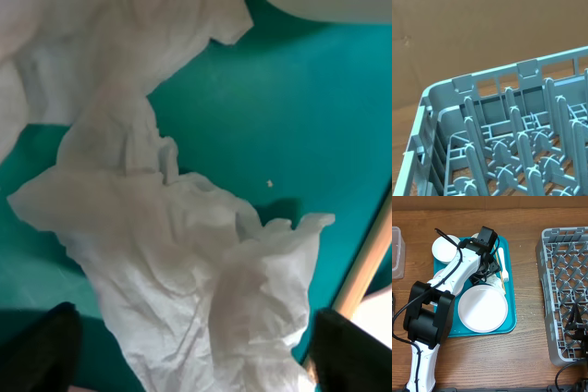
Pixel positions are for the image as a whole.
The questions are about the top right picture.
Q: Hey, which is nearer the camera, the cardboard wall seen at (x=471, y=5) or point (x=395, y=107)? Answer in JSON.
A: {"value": "cardboard wall seen at (x=471, y=5)"}
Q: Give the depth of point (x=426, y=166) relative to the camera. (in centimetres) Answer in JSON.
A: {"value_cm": 31.0}
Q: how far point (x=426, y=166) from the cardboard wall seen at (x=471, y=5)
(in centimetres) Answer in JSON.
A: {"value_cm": 35.3}
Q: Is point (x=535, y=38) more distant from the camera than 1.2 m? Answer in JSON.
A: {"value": false}
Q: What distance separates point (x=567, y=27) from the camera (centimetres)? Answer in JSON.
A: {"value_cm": 59.0}
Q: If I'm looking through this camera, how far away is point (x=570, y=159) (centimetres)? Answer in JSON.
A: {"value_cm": 37.3}
